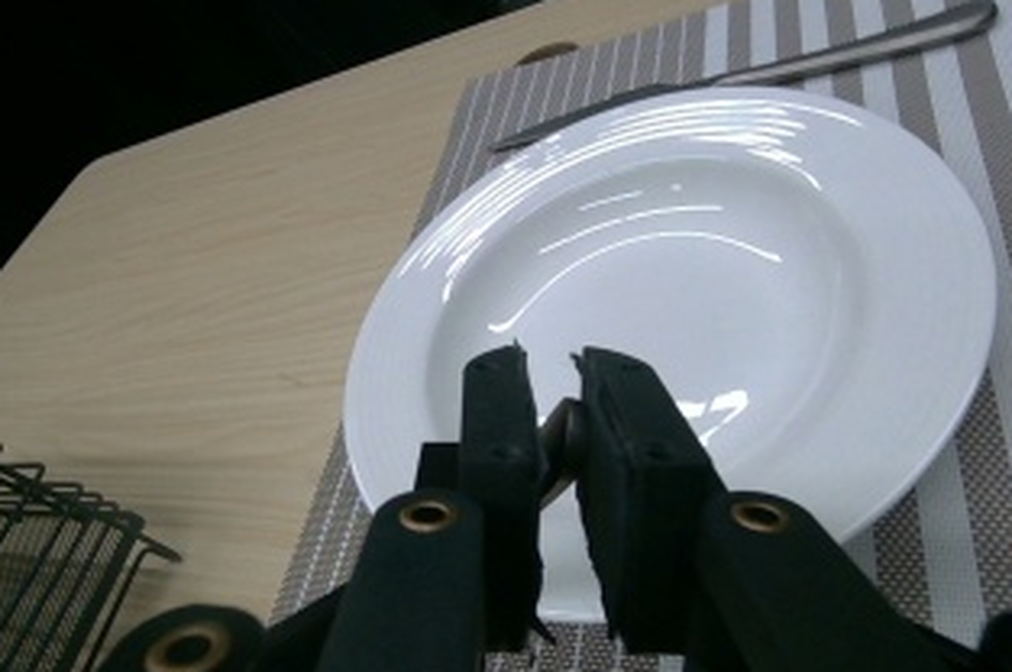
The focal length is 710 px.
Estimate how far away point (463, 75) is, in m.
0.462
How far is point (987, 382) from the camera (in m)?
0.202
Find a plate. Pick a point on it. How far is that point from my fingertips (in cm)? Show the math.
Where the fingertips would meet: pixel (545, 399), depth ≈ 11.2 cm
Plate: pixel (732, 237), depth ≈ 26.6 cm
Ahead = object depth − fingertip depth = 26.6 − 11.2 = 15.4 cm
Right of the fingertips ≈ 8.3 cm
Down from the fingertips ≈ -5.2 cm
Distance = √(ahead² + right² + down²) = √(15.4² + 8.3² + (-5.2)²) = 18.3 cm
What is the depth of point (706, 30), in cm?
36.6
